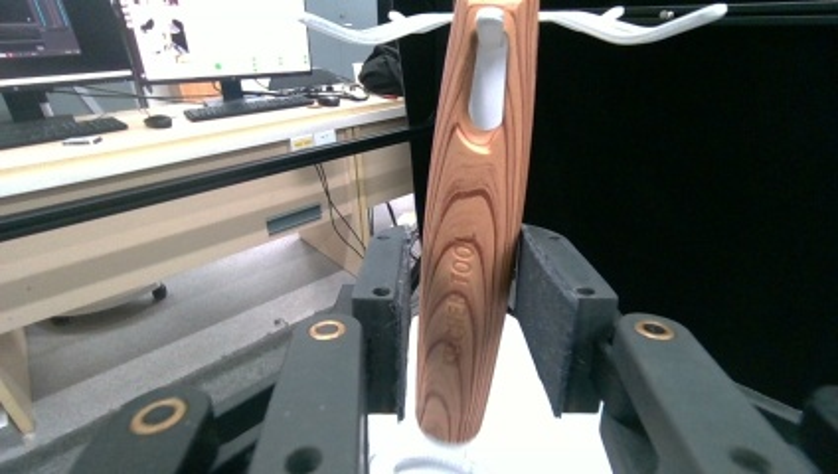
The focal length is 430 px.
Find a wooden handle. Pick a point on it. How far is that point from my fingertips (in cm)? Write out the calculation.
Where the fingertips would meet: pixel (458, 261), depth ≈ 11.2 cm
Wooden handle: pixel (473, 228), depth ≈ 9.6 cm
Ahead = object depth − fingertip depth = 9.6 − 11.2 = -1.6 cm
Right of the fingertips ≈ 0.2 cm
Down from the fingertips ≈ -0.8 cm
Straight-line distance = √(ahead² + right² + down²) = √((-1.6)² + 0.2² + (-0.8)²) = 1.8 cm
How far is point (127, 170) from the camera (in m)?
1.085
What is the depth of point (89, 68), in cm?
128.2
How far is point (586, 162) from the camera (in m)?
1.191
